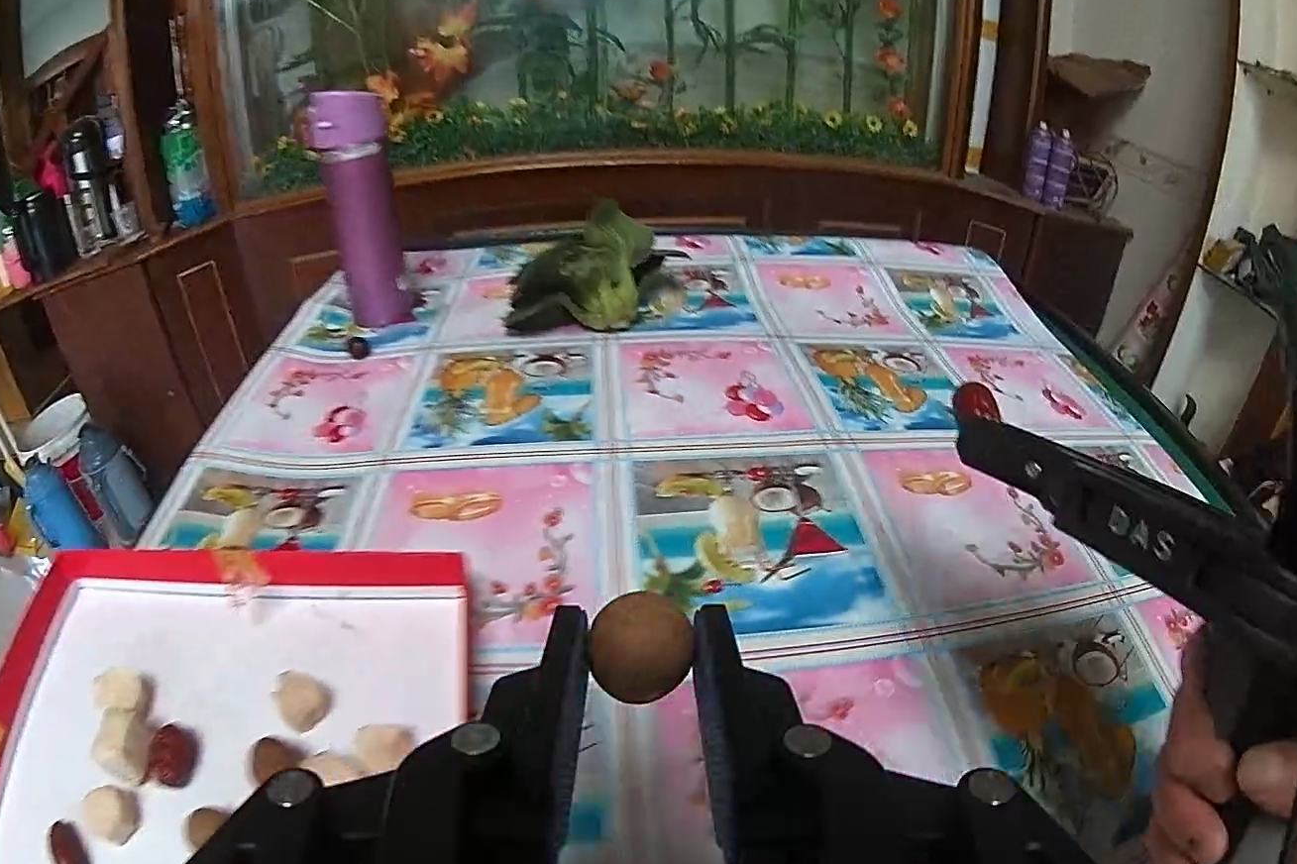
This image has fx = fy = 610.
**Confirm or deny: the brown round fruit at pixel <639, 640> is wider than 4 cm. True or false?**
false

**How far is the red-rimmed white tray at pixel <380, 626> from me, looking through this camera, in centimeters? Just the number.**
26.1

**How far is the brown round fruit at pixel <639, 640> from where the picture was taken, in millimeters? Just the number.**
106

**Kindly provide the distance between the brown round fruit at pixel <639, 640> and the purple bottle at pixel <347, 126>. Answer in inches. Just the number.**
19.1

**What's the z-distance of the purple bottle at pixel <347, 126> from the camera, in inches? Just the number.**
15.6

